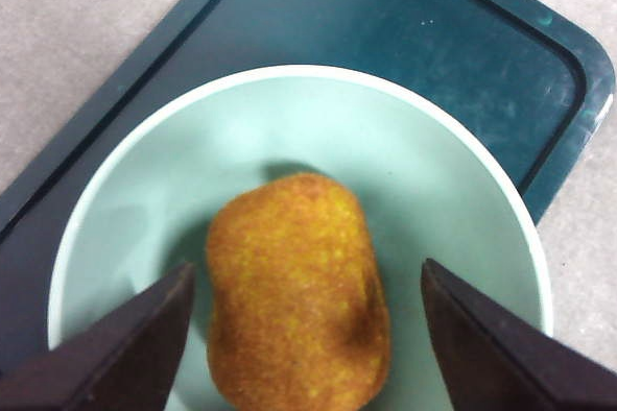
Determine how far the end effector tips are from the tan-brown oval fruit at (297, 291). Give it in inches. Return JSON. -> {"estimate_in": 0.3}
